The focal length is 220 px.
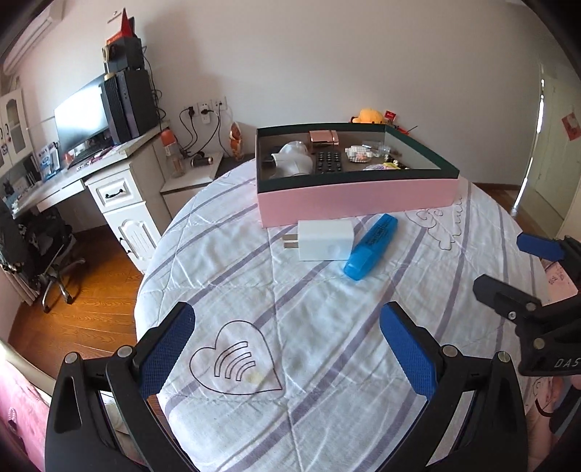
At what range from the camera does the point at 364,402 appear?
11.0cm

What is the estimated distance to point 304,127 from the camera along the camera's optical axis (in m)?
0.40

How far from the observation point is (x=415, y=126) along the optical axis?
4.091 ft

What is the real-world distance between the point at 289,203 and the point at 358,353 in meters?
0.16

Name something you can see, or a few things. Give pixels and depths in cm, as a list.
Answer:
- desk (109, 171): 70.3 cm
- bed (254, 291): 18.8 cm
- pink box (356, 202): 24.7 cm
- white charger (324, 240): 19.0 cm
- blue marker (370, 246): 20.1 cm
- heart drawing (236, 359): 14.2 cm

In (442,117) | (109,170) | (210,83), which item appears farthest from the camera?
(442,117)

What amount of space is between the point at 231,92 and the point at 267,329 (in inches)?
50.73

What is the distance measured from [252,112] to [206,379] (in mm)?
1313

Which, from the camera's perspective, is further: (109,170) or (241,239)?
(109,170)

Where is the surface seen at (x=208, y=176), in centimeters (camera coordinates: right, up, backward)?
(-37.4, 30.6, -101.9)

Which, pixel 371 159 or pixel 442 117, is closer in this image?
pixel 371 159

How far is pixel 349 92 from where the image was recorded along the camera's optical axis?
1.10 meters

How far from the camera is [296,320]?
165mm

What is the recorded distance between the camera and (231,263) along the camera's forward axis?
213mm

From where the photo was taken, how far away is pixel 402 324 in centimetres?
8.3

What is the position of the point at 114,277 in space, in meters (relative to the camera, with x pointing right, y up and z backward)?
(-1.115, -0.251, -1.128)

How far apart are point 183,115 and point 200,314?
4.277 ft

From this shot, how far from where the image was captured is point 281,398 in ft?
0.39
